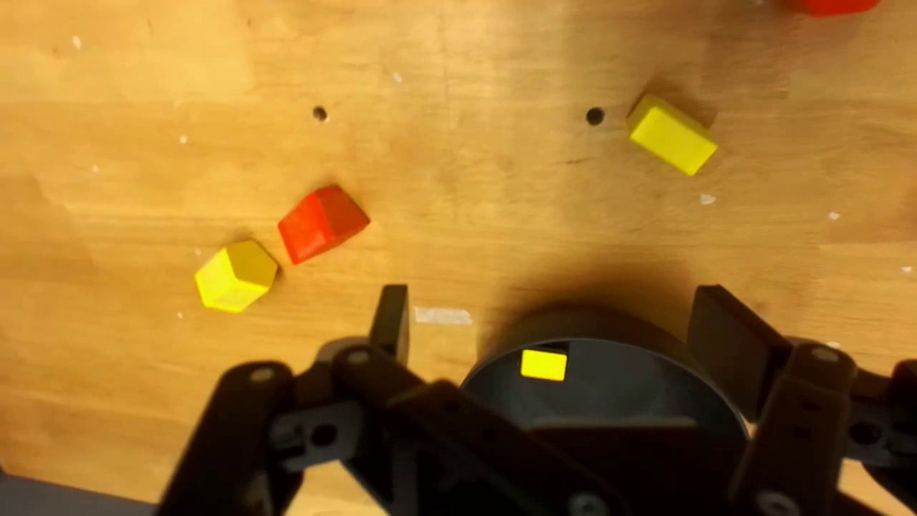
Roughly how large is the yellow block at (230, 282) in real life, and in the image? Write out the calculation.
Actual span: about 5.5 cm
Edges: (205, 307), (264, 250)
Span in the image = sqrt((264 - 205)^2 + (307 - 250)^2) = 82 px
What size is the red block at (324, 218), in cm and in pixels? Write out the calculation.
Actual span: about 5.1 cm
Edges: (282, 240), (356, 203)
Span in the image = sqrt((356 - 282)^2 + (240 - 203)^2) = 83 px
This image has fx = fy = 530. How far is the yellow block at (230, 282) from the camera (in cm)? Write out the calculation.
Distance = focal length * actual span / span in the image = 530 * 5.5 / 82 = 35.5 cm
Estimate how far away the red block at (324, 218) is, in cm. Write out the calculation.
Distance = focal length * actual span / span in the image = 530 * 5.1 / 83 = 32.6 cm
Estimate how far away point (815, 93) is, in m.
0.25
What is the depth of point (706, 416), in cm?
31.6
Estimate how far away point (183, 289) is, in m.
0.42
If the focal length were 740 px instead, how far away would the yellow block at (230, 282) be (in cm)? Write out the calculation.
Distance = focal length * actual span / span in the image = 740 * 5.5 / 82 = 49.6 cm
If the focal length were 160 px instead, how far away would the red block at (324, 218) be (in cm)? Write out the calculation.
Distance = focal length * actual span / span in the image = 160 * 5.1 / 83 = 9.8 cm
